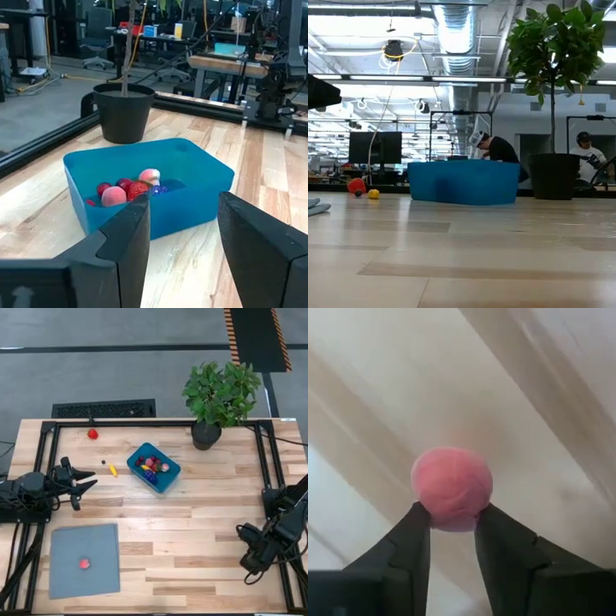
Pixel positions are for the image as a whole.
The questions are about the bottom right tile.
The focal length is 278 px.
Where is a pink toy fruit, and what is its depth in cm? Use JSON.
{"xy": [451, 487], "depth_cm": 9.5}
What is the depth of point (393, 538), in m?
0.073
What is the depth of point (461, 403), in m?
0.116
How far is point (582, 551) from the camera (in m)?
0.137
